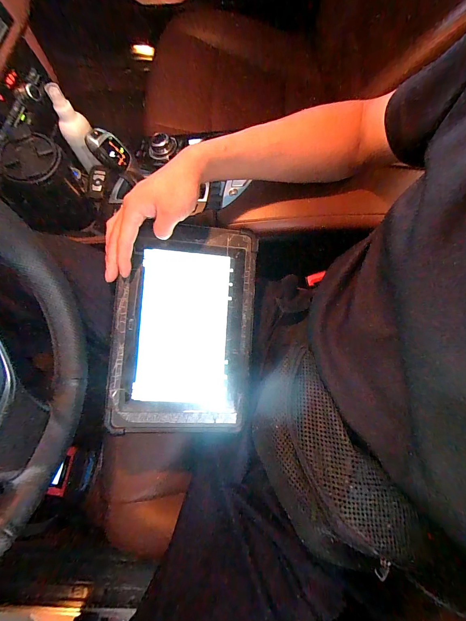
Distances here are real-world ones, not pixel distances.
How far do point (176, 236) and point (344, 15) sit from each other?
57.4 centimetres

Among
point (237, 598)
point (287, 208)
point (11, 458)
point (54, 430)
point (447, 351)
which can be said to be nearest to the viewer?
point (447, 351)

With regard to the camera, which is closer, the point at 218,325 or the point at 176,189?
the point at 176,189

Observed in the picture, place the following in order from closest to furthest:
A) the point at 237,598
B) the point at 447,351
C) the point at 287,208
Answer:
the point at 447,351 → the point at 237,598 → the point at 287,208

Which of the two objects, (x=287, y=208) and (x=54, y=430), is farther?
(x=287, y=208)

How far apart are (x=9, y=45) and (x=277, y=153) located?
0.489 metres

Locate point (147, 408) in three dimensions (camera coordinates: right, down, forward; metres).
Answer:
(-0.120, 0.138, 0.391)

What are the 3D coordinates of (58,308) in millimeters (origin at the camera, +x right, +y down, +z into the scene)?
(-206, -3, 327)

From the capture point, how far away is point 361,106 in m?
0.387

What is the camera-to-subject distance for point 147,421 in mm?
392

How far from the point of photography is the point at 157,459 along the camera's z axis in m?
0.493

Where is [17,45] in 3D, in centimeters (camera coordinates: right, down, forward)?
(-36.4, -44.8, 47.0)

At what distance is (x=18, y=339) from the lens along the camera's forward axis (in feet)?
0.982

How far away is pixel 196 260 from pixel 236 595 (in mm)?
445

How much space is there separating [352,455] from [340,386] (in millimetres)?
65

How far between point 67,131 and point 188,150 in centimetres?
31.6

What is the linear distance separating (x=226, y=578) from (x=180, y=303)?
1.220ft

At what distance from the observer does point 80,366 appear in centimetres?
34.0

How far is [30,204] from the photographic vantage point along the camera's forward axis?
0.483 metres

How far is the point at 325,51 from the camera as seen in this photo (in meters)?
0.595

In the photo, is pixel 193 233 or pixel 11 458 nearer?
pixel 11 458

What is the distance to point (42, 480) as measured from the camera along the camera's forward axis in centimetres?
28.5

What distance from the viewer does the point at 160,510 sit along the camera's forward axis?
18.80 inches
